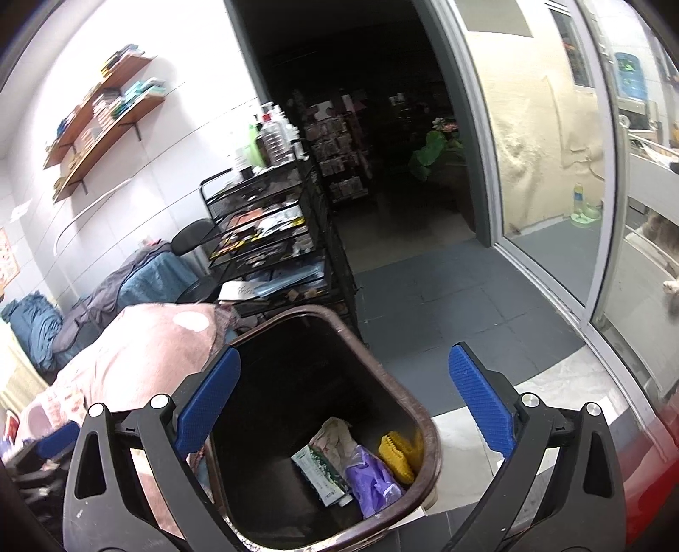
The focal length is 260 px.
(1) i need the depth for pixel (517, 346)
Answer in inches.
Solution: 32.7 inches
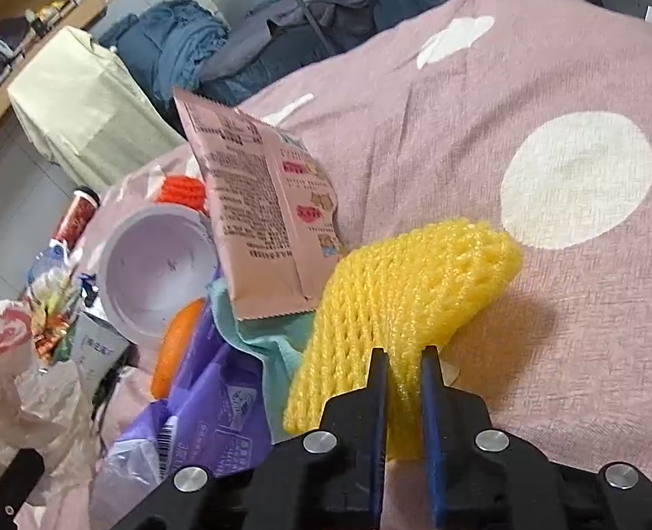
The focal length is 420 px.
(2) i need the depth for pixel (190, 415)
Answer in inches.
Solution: 5.7 inches
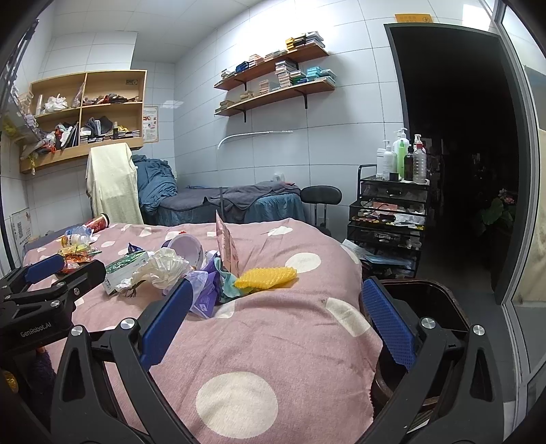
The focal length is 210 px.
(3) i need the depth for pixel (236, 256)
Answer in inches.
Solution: 17.8 inches
